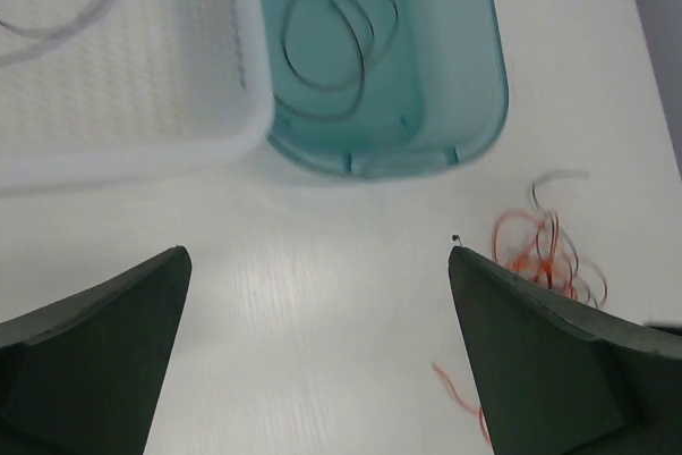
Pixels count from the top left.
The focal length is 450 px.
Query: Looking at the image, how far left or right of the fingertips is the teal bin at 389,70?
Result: Roughly 7.0 cm right for the teal bin at 389,70.
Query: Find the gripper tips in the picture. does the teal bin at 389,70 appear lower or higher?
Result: The teal bin at 389,70 is higher in the picture.
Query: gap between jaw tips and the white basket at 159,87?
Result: Something like 27.3 cm.
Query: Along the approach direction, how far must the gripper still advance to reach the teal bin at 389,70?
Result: Roughly 31.6 cm ahead of the tips.
